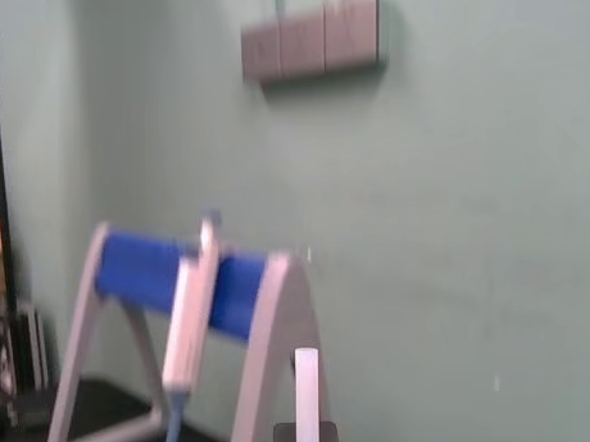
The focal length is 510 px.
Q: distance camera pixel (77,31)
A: 1.275 m
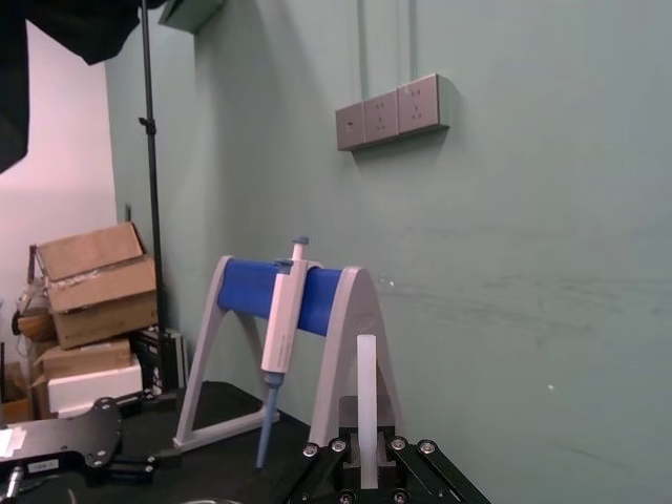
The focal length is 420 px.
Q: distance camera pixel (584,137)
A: 0.573 m
